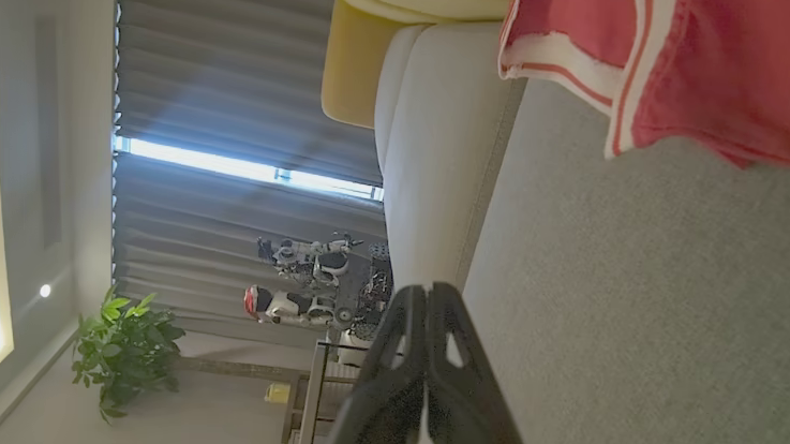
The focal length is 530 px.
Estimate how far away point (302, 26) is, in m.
3.572
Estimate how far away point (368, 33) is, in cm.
274.5
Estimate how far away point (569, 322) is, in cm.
26.4
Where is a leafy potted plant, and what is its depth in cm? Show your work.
Pixel: (123, 349)
Edge pixels: (87, 385), (173, 315)
Size in the image = sqrt((173 - 87)^2 + (385 - 315)^2) = 111 px
Actual size ≈ 69.8 cm
Depth = focal length * actual size / size in the image = 530 * 69.8 / 111 = 333.3 cm
